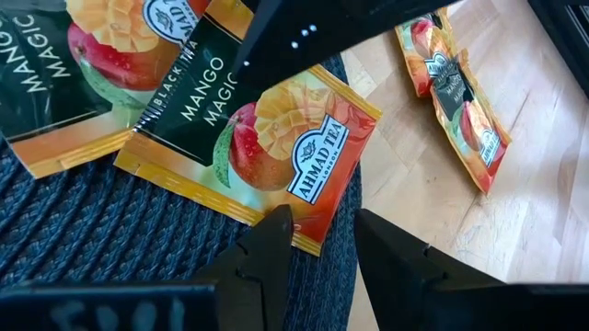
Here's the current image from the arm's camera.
Prompt: Is the spot at (248, 55) located more distant from the camera compared to the spot at (266, 132)?
a: No
b: Yes
Response: a

Prompt: distance from camera to the spot at (190, 150)?
a: 1.9 inches
b: 3.5 inches
Response: b

Prompt: Estimate the distance that separates the spot at (159, 169) and the spot at (197, 170).
Response: 0.4 inches

